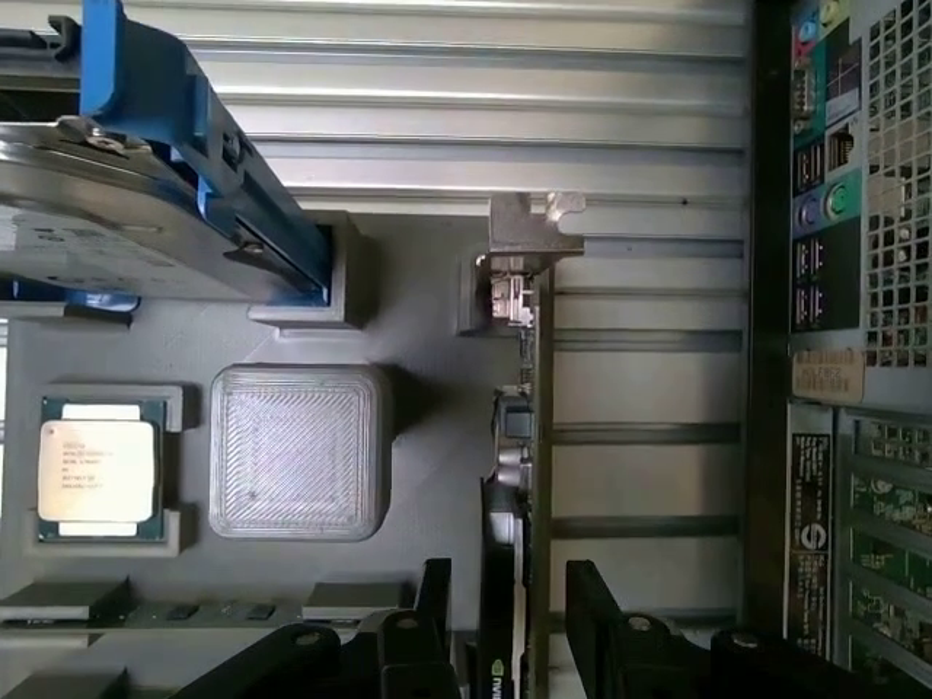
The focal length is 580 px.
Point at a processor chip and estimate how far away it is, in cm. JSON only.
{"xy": [95, 469], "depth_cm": 21.2}
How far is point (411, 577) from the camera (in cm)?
23.1
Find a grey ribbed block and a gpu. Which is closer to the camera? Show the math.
Grey ribbed block: at (300, 450), depth ≈ 9.1 cm
Gpu: at (535, 439), depth ≈ 15.6 cm
Comparison: 9.1 < 15.6
Closer to the camera: grey ribbed block
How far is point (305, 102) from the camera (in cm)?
24.0
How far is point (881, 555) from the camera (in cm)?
20.7
